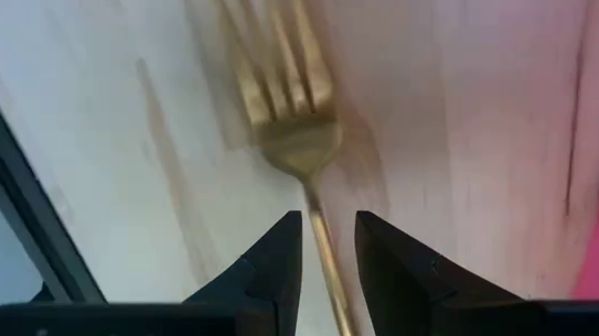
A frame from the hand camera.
(1) Shift needed to aim at the tines at <270, 38>, excluding any forward motion? No need to be exact. Answer in a sentence.
Solution: The lateral and vertical move bringing the gripper in line with the tines at <270, 38> is 1 inch to the left and 2 inches up.
(2) Estimate depth: the gold fork at <287, 105>. No need to be exact. Answer in a sentence.
Solution: The camera sees the gold fork at <287, 105> at a depth of 4 inches.
